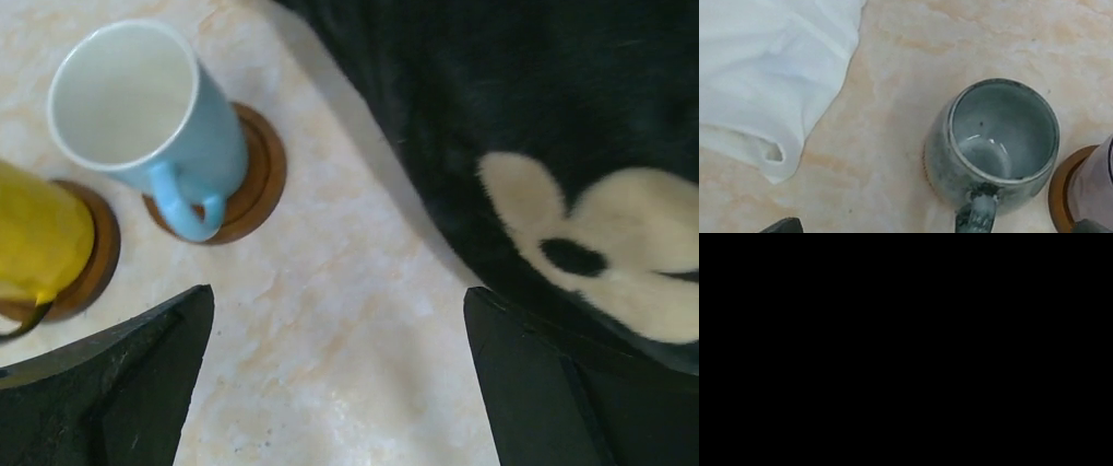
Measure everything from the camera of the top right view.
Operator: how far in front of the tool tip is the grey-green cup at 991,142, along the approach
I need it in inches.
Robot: 7.6 in
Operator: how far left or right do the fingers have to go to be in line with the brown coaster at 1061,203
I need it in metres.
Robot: right by 0.105 m
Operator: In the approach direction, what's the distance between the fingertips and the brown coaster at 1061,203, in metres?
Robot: 0.152 m
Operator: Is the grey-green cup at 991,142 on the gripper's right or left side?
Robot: right
